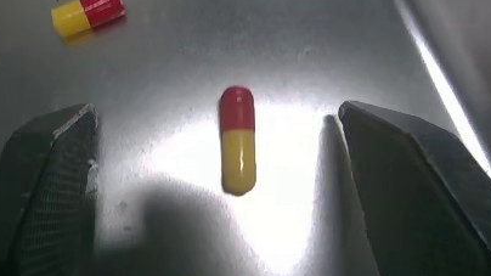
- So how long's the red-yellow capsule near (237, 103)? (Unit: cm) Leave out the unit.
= 2.3
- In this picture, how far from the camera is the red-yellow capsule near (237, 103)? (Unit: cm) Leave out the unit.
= 10.6
